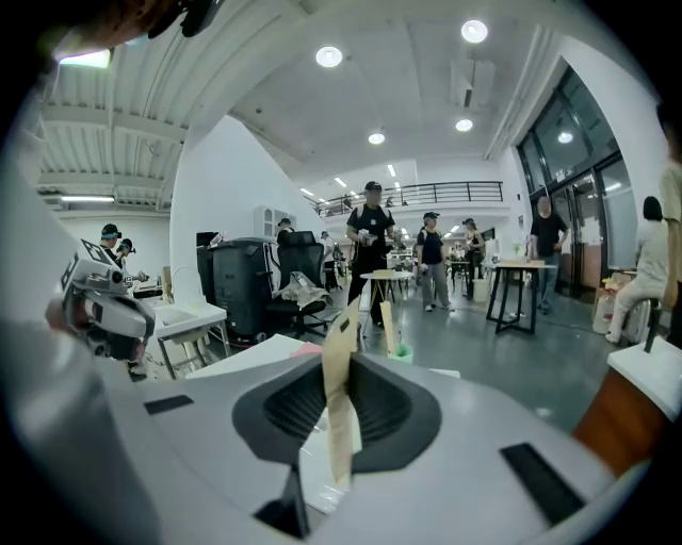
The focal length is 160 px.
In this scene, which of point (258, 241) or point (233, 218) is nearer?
point (258, 241)

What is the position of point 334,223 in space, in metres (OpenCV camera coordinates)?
(-0.411, -2.134, 6.616)

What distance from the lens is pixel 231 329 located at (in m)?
1.329

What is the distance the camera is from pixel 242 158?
2.301 meters

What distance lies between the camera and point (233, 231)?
232.3 centimetres

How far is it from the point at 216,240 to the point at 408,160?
7.148 metres

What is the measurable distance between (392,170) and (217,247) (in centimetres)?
786.5

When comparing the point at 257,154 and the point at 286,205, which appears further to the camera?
the point at 286,205

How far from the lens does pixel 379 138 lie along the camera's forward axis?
167.95 inches

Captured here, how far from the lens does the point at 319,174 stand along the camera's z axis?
704.2 cm

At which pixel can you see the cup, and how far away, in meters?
(400,353), 0.398 meters

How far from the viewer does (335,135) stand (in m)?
5.051

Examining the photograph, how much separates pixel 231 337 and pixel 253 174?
291.5 centimetres

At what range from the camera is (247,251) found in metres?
1.338

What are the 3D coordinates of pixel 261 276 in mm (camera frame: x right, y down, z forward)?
(-800, 30, 1463)

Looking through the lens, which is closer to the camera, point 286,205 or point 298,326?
point 298,326

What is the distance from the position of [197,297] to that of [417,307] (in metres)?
2.961

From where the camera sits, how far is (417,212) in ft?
18.273
